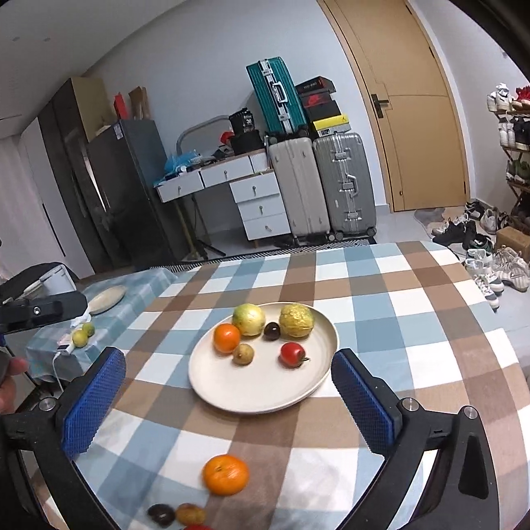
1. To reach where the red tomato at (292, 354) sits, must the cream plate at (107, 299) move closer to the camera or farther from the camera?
Closer.
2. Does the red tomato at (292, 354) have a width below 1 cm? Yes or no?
No.
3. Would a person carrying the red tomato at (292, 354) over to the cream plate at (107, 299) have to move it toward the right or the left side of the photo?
Left.
